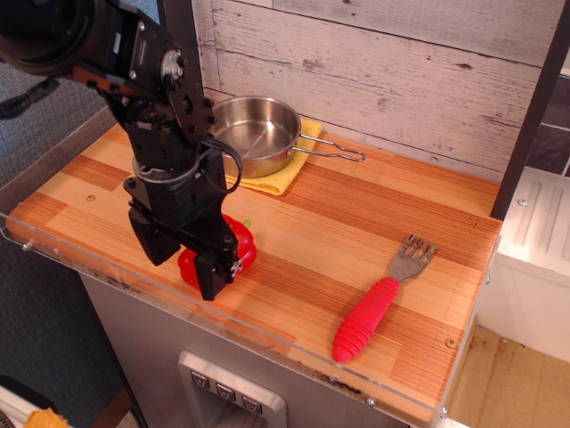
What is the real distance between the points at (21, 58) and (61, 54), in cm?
1.4
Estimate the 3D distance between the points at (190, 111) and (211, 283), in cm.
11.7
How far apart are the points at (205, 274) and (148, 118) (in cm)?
11.1
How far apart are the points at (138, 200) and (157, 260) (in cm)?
6.1
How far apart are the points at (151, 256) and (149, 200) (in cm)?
6.7
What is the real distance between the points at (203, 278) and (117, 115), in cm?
12.1
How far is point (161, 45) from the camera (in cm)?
26.1
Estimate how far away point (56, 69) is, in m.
0.205
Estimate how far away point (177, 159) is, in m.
0.312
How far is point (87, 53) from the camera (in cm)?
20.4
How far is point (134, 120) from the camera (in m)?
0.298
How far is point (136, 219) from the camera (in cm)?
37.8
